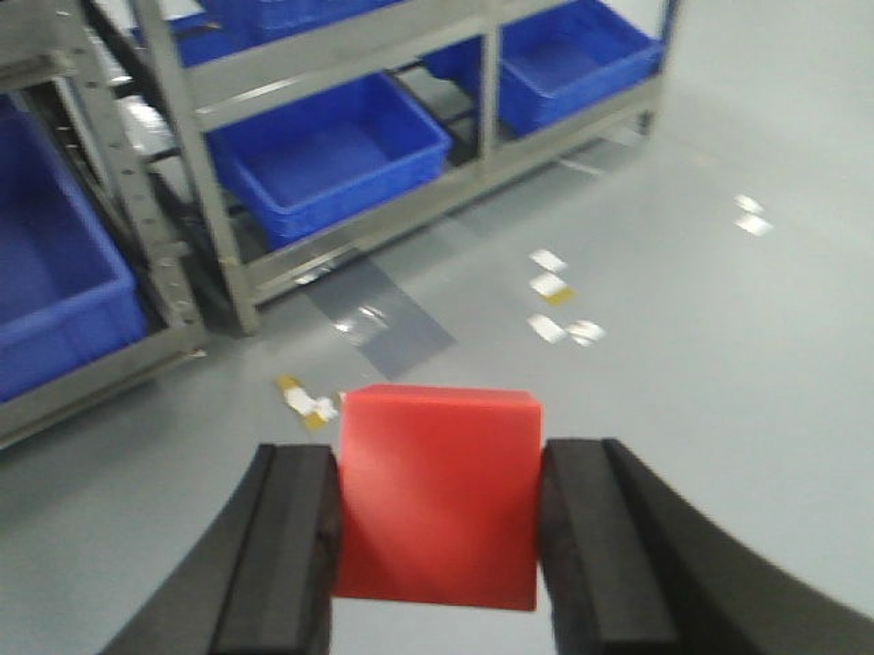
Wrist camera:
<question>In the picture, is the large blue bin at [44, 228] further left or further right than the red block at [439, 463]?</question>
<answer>left</answer>
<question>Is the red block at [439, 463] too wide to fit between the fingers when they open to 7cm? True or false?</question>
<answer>false</answer>
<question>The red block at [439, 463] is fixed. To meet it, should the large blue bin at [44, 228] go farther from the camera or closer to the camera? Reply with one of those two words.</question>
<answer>closer</answer>
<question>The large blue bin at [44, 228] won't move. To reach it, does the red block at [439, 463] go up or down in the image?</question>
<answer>up</answer>
